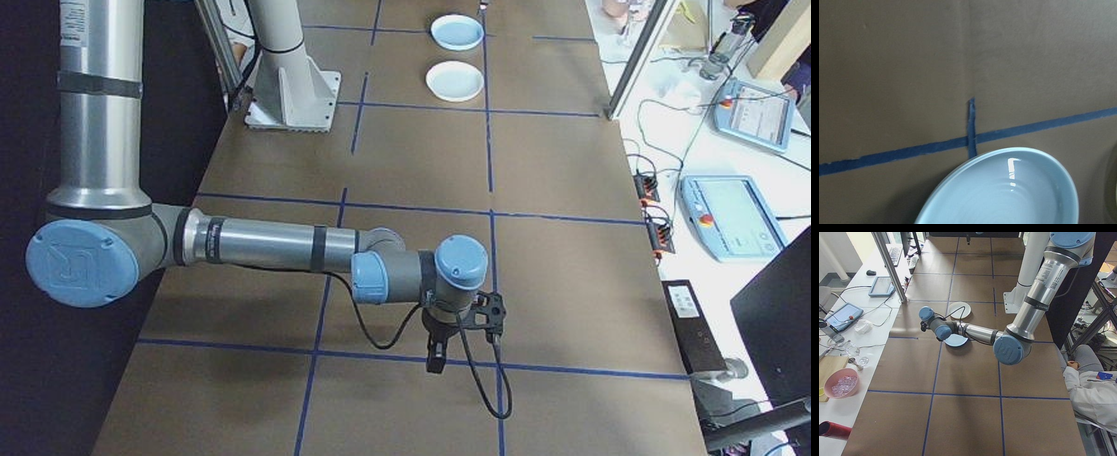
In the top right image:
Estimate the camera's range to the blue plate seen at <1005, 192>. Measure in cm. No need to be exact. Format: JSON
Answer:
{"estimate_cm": 23}
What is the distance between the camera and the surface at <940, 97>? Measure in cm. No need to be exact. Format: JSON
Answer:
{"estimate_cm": 19}
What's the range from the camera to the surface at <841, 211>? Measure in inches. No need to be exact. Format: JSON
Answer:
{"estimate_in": 7}
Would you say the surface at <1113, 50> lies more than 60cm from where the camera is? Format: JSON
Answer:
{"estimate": false}
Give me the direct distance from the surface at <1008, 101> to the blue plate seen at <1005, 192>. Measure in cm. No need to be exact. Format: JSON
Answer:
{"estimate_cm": 10}
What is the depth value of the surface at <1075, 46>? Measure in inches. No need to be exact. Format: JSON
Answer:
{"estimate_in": 9}
